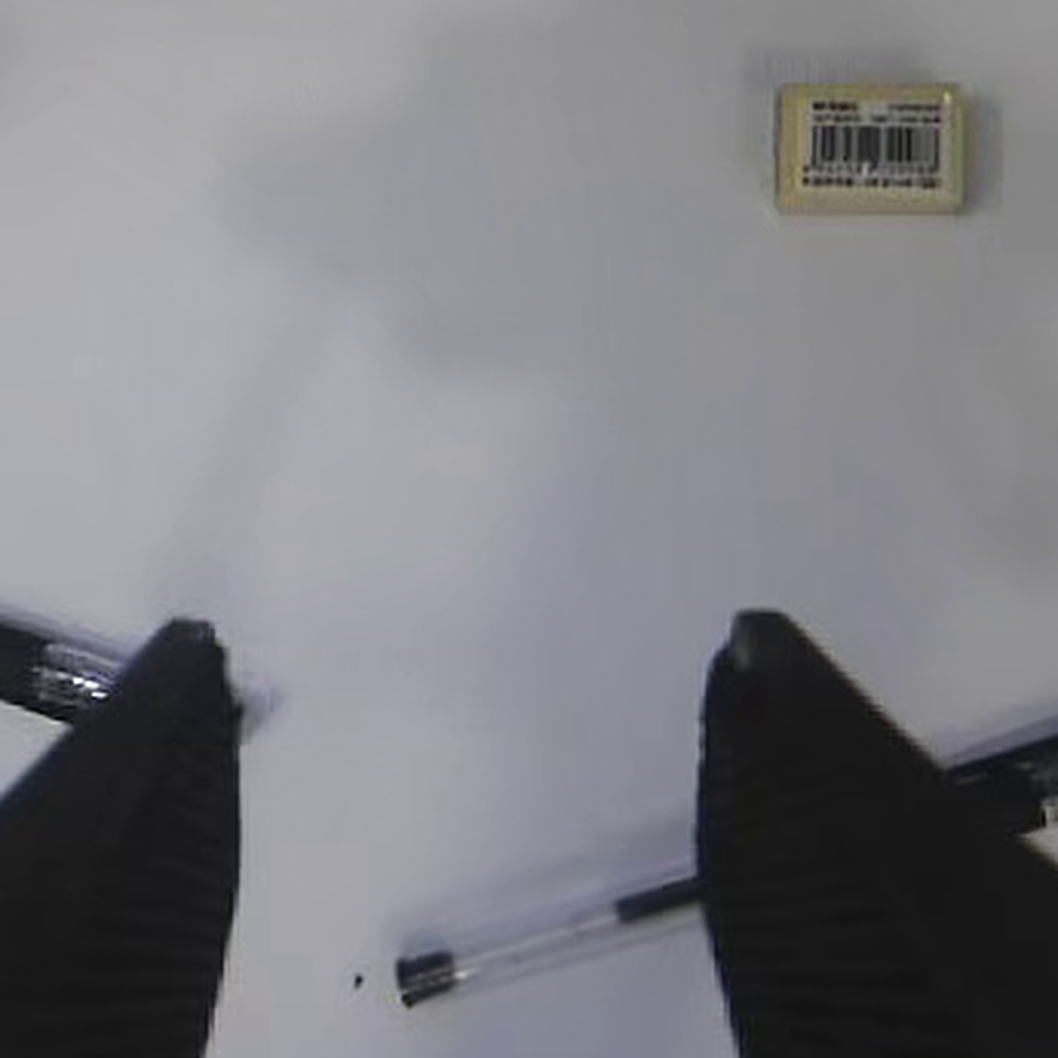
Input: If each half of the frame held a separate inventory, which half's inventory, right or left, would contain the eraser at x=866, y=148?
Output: Right.
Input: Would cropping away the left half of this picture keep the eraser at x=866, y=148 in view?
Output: Yes.
